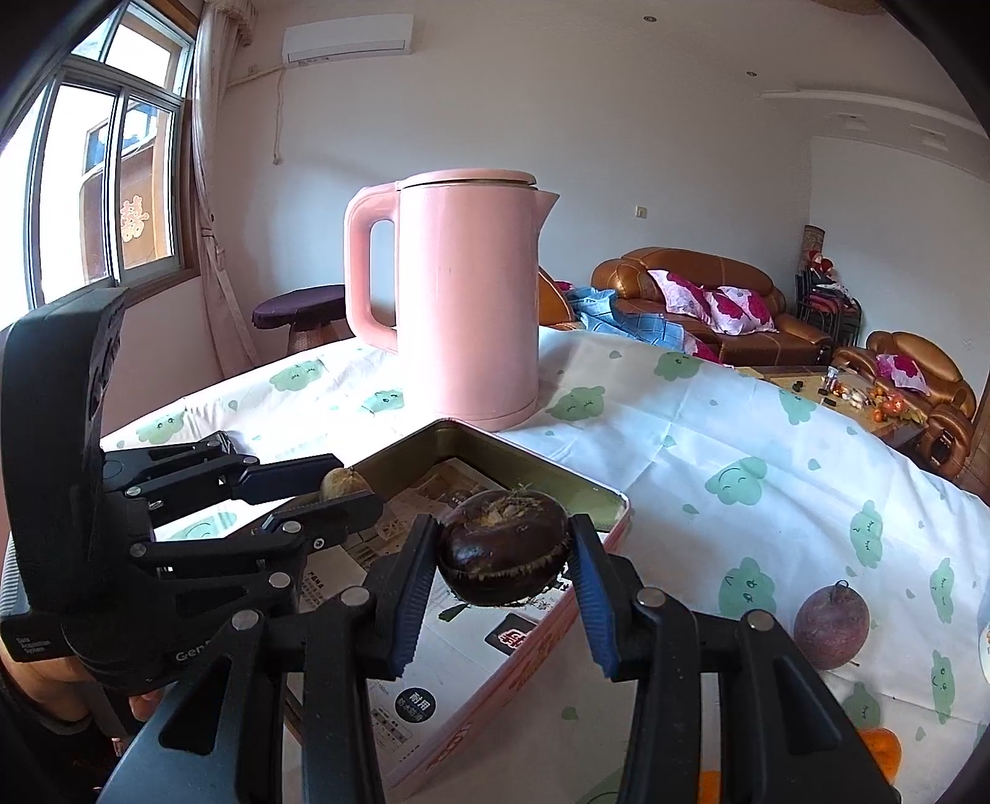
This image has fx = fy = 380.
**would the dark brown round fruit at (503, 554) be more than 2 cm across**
yes

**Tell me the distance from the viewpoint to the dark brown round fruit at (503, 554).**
0.097 m

